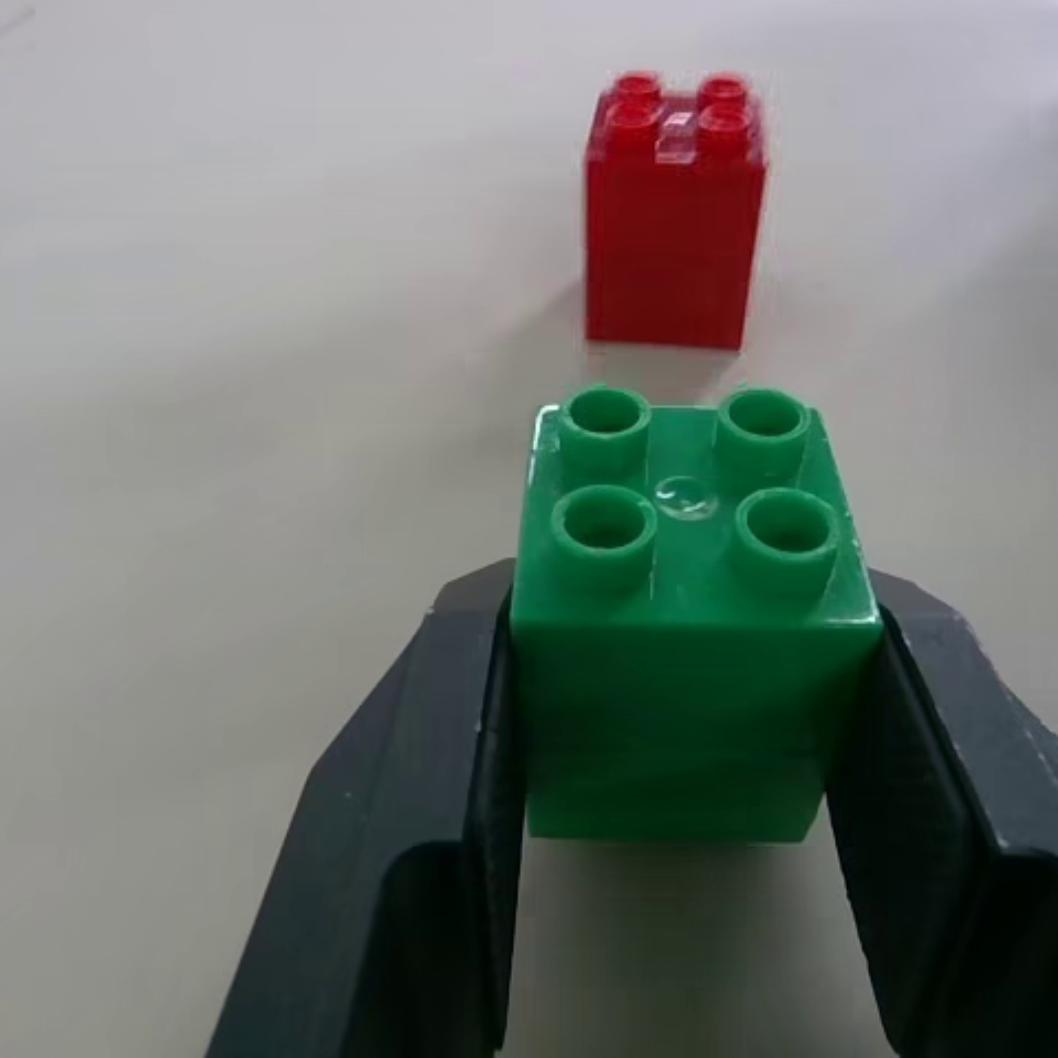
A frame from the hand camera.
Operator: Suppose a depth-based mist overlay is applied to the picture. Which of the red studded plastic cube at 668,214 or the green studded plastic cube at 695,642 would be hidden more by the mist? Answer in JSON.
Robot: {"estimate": "the red studded plastic cube"}
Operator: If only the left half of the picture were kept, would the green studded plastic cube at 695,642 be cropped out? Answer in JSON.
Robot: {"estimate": "yes"}
